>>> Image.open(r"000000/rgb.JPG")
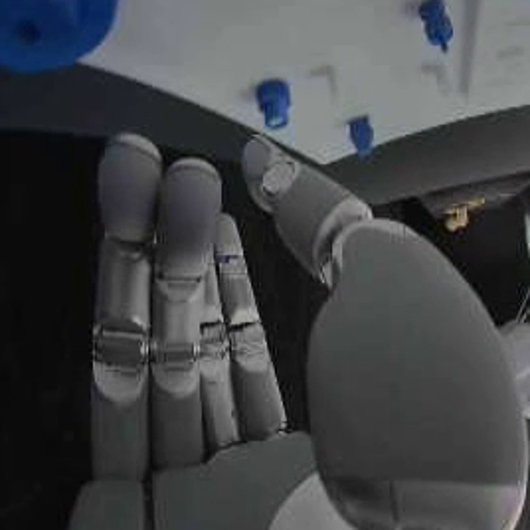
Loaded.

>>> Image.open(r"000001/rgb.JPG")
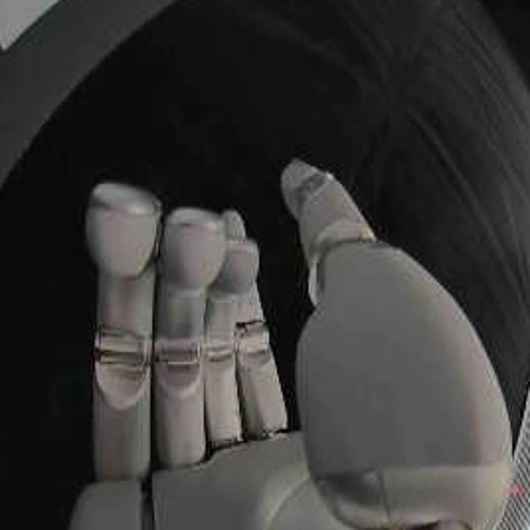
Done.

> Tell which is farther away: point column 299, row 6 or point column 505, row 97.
point column 505, row 97
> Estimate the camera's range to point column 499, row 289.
95.4 centimeters
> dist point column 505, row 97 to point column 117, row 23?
213.3 centimeters
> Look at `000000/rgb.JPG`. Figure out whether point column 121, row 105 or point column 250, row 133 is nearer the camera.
point column 121, row 105
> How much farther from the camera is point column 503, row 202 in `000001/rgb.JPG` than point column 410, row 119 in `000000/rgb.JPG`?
81.4 centimeters
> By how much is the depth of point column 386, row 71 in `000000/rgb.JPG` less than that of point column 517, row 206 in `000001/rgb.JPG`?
93.7 centimeters
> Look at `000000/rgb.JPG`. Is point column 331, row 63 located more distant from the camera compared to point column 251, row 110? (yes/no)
no
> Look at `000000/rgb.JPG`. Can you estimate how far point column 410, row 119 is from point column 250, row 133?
14.9 centimeters
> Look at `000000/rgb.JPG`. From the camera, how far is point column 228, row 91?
15.6 centimeters
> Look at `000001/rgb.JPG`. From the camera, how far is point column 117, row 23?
17.3 centimeters
